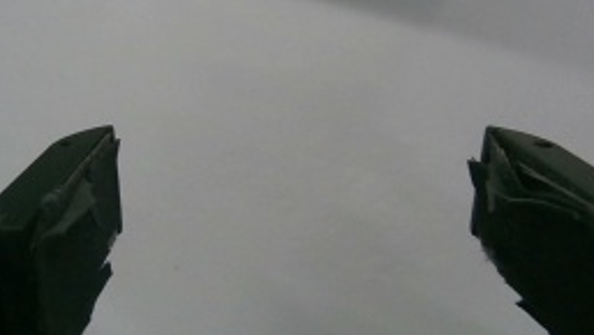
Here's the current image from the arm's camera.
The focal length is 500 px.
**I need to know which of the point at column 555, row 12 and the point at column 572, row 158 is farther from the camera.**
the point at column 555, row 12

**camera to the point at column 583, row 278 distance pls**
7.4 centimeters

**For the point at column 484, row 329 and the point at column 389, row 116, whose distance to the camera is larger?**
the point at column 389, row 116

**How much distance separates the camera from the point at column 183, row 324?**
15.8 centimeters

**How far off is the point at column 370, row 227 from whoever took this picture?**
17.5 centimeters

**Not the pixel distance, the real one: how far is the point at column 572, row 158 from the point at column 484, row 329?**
8.9 centimeters

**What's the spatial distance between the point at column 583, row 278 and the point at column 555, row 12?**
19.1 centimeters

